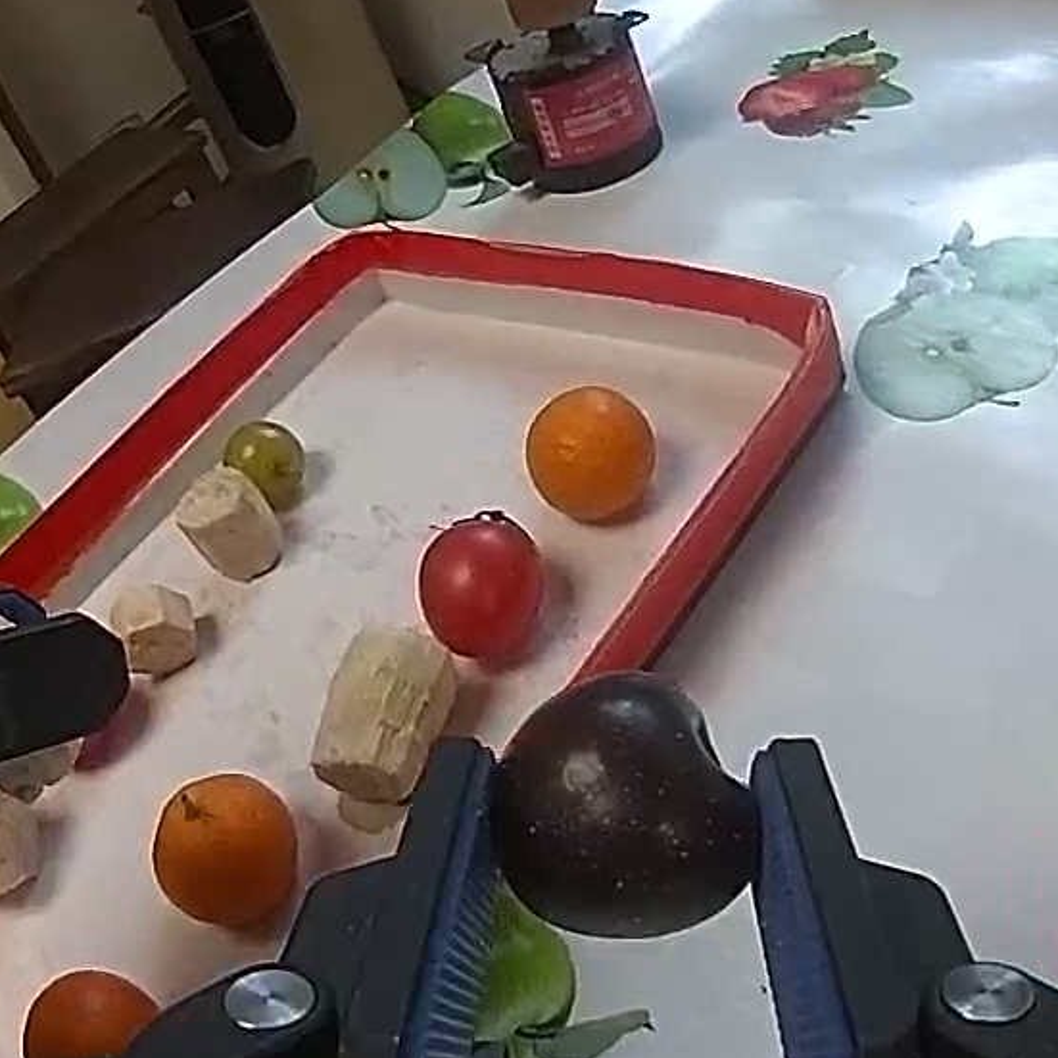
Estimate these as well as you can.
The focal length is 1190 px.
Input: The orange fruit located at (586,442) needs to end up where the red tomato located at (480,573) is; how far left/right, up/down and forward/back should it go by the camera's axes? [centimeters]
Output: 2.5 to the left, 3.2 down and 2.1 back
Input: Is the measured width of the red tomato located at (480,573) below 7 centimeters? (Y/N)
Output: Y
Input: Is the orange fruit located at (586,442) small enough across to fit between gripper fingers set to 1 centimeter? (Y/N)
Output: N
